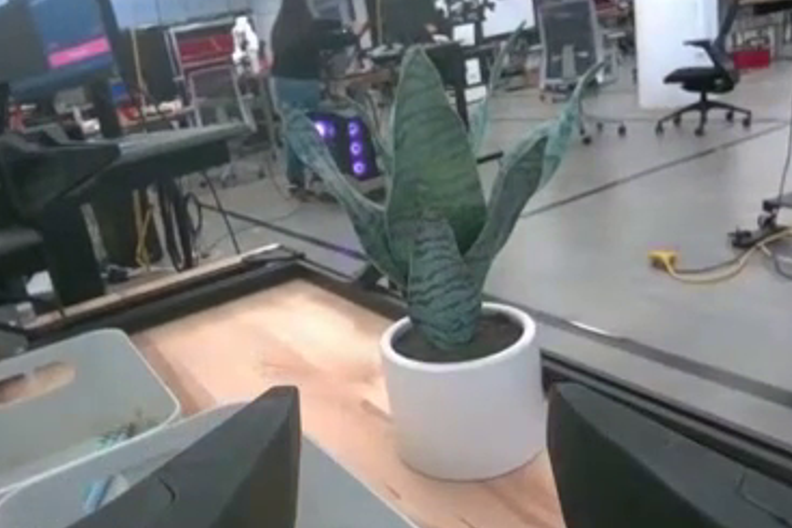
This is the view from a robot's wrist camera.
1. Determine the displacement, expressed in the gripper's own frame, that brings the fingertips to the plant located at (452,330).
Move the gripper 1.8 in right, 4.3 in down and 10.8 in forward.
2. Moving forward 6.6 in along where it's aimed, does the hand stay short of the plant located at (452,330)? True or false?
true
